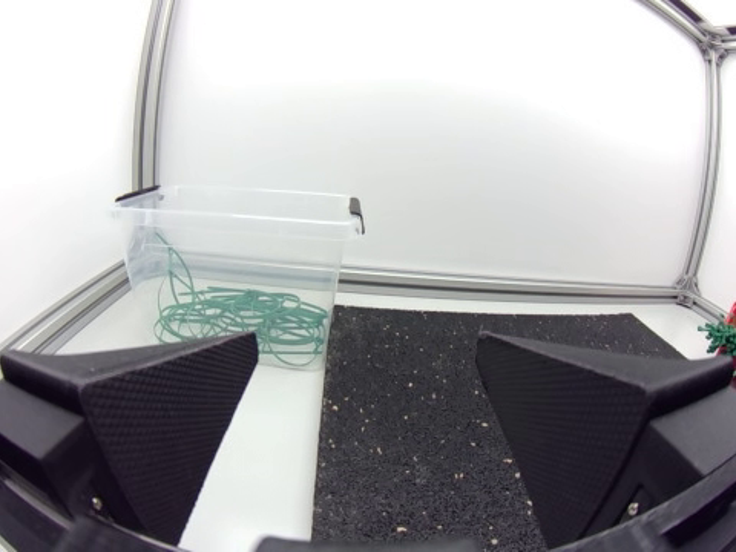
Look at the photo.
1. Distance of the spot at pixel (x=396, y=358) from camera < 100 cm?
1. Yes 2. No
1. Yes
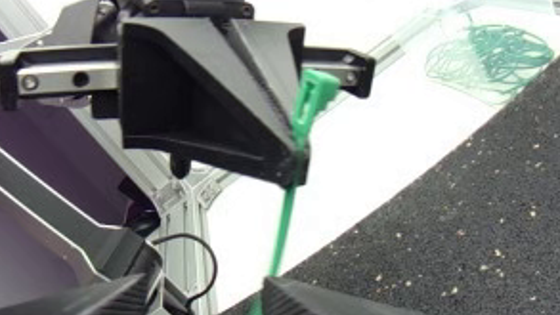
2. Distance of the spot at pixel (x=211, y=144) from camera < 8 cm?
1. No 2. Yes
1. No
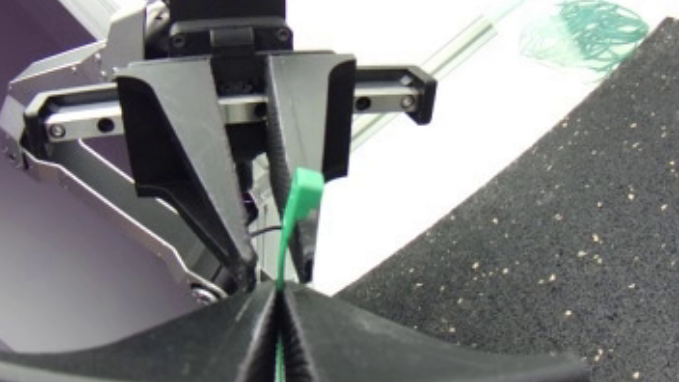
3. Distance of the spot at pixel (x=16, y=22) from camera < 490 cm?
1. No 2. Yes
2. Yes
